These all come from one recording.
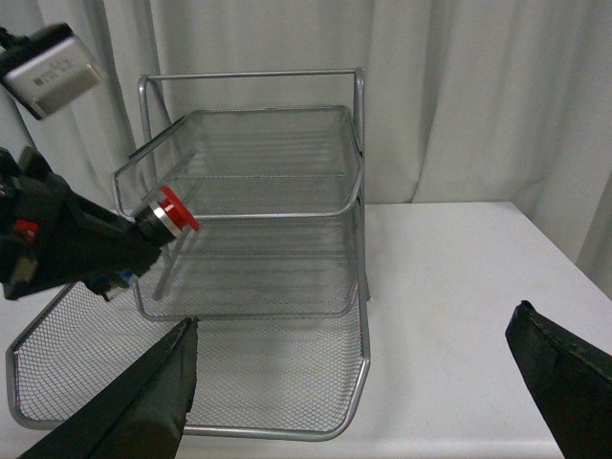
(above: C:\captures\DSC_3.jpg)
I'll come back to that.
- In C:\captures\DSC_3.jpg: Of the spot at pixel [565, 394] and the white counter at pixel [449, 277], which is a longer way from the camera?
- the white counter at pixel [449, 277]
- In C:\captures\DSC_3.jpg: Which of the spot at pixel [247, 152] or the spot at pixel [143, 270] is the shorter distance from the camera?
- the spot at pixel [143, 270]
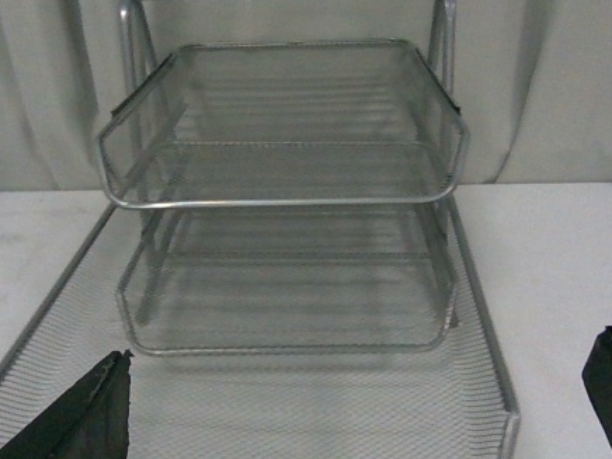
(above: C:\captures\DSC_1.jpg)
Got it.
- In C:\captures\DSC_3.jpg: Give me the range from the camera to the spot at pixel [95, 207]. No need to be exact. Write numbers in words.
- twenty-two centimetres
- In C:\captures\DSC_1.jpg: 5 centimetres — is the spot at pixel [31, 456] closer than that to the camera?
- no
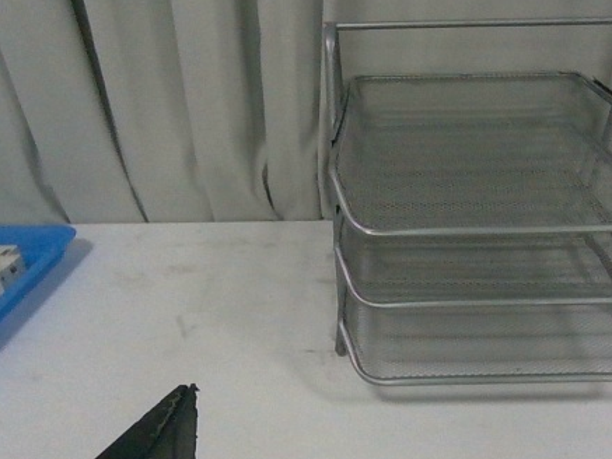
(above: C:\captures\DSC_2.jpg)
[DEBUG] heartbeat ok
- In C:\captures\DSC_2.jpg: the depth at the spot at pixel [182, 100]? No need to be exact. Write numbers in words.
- sixty-five centimetres
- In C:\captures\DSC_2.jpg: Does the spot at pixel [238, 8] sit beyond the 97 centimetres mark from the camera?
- no
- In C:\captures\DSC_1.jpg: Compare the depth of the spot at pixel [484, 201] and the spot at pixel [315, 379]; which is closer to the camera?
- the spot at pixel [315, 379]
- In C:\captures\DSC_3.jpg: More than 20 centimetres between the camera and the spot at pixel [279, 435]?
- yes
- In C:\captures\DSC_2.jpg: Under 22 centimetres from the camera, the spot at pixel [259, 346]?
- no
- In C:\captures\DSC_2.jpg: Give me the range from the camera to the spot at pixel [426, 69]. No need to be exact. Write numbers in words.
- sixty-one centimetres
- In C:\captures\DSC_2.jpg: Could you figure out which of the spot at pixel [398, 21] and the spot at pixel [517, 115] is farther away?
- the spot at pixel [517, 115]
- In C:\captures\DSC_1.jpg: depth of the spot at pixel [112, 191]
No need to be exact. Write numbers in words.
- thirty-six centimetres
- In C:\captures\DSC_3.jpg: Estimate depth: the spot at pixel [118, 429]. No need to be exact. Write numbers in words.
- seven centimetres
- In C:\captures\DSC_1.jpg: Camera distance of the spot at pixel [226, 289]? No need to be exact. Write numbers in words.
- fifty-three centimetres
